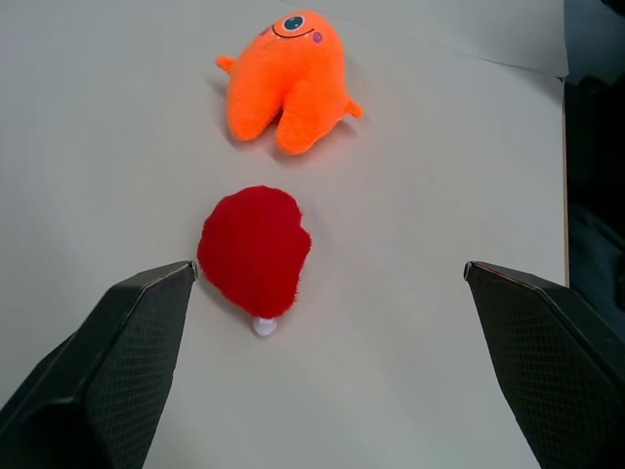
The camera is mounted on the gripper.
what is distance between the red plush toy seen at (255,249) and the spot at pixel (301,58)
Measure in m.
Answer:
0.144
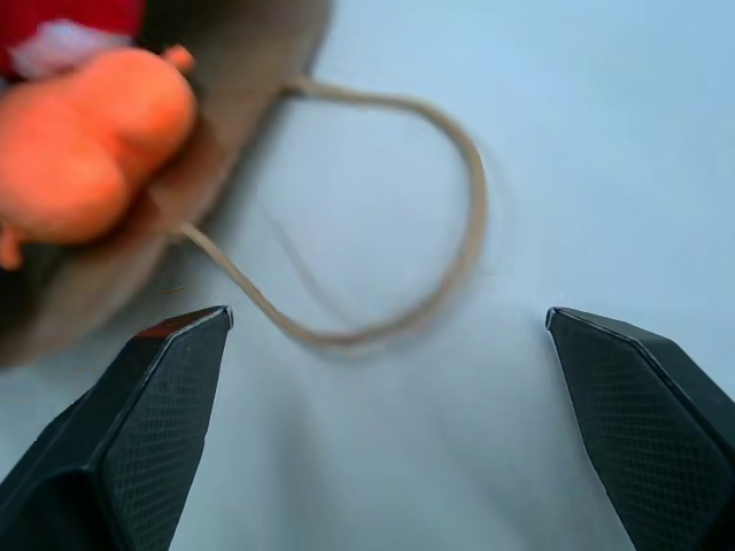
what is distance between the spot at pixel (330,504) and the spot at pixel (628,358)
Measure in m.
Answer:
0.077
